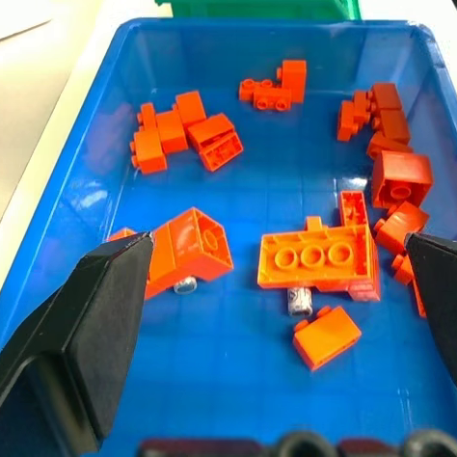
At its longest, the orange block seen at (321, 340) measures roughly 3.2 cm.
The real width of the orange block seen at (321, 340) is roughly 2.0 cm.
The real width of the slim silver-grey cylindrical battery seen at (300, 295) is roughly 1.3 cm.
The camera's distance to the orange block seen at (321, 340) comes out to 18.9 cm.
